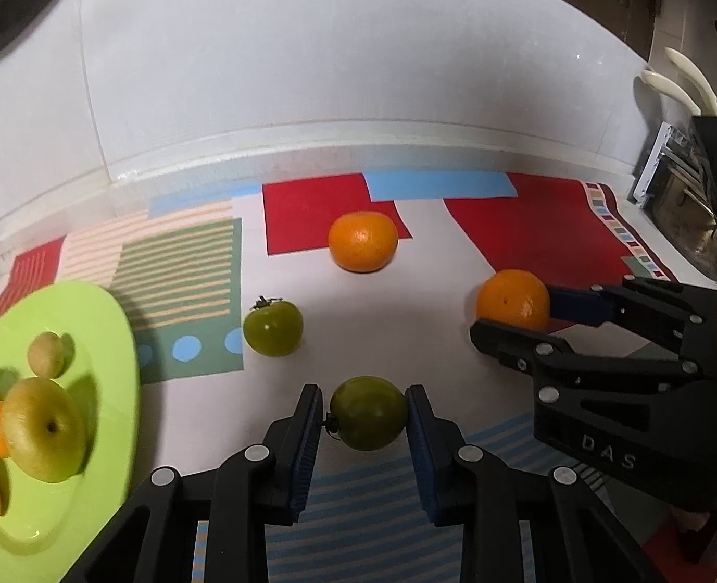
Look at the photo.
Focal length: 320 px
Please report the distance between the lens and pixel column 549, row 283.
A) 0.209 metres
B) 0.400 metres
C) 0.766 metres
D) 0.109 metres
A

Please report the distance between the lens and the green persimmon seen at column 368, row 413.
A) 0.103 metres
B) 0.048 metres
A

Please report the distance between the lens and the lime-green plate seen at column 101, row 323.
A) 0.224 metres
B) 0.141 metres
B

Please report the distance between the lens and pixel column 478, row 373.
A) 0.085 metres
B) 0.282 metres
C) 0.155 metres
C

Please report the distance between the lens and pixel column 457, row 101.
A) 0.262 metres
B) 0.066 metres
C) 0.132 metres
A

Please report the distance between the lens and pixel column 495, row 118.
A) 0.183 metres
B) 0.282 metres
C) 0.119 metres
B

